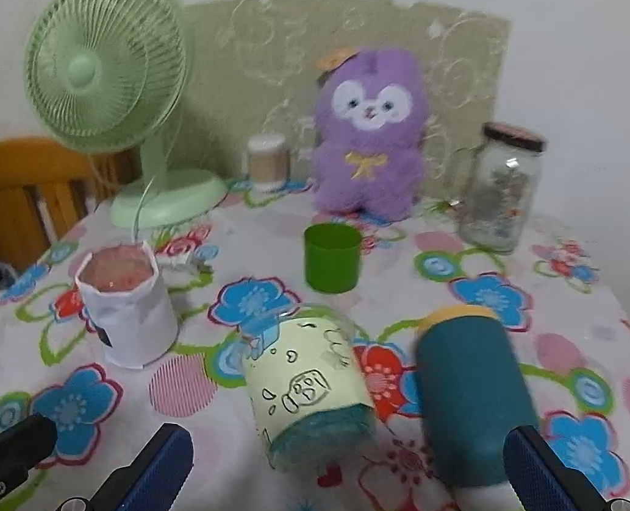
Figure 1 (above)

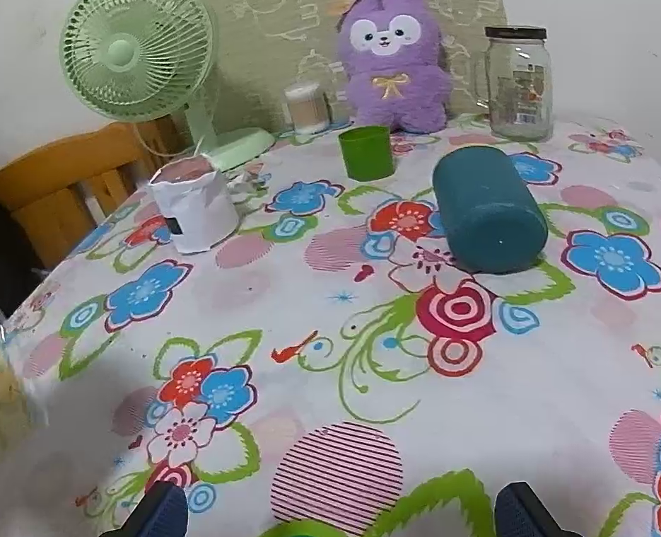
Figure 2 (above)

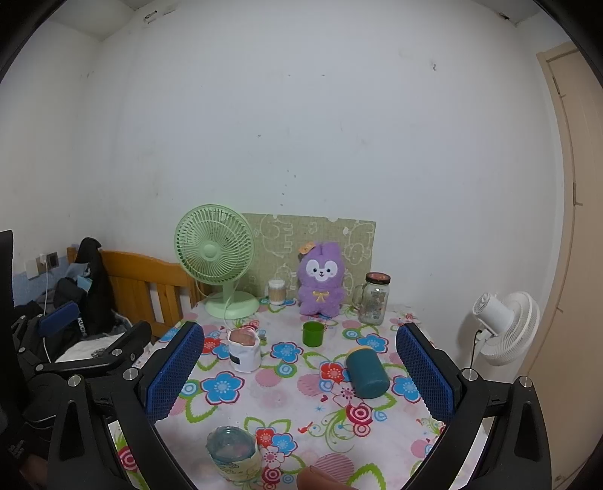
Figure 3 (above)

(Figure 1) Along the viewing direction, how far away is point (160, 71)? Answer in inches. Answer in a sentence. Point (160, 71) has a depth from the camera of 13.0 inches.
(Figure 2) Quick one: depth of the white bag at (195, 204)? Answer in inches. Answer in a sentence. The distance between the camera and the white bag at (195, 204) comes out to 14.3 inches.
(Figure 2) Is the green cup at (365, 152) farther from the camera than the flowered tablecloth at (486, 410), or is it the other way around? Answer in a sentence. Comparing the green cup at (365, 152) with the flowered tablecloth at (486, 410), the object at greater depth is the green cup.
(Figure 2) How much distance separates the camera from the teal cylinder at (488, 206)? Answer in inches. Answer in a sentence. The estimated depth of the teal cylinder at (488, 206) from the camera is 9.7 inches.
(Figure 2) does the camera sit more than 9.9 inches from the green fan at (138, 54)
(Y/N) Y
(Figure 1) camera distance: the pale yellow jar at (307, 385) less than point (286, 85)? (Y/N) Y
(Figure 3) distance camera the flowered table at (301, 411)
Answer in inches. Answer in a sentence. From the lens, the flowered table at (301, 411) is about 13.3 inches away.
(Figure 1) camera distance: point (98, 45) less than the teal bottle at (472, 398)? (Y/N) N
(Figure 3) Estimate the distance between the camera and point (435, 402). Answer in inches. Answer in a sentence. Point (435, 402) is at a depth of 2.5 inches.
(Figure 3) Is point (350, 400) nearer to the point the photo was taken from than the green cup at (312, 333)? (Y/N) Y
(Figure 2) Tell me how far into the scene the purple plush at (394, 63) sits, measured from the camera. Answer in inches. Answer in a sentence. Seen from the camera, the purple plush at (394, 63) lies at a depth of 20.1 inches.
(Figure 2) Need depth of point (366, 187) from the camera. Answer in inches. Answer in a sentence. From where the picture was taken, point (366, 187) is about 16.4 inches away.
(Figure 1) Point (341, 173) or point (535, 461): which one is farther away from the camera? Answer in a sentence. Given point (341, 173) and point (535, 461), the farther one from the lens is point (341, 173).
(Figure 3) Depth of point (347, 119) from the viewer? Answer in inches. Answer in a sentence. From where the picture was taken, point (347, 119) is about 25.2 inches away.
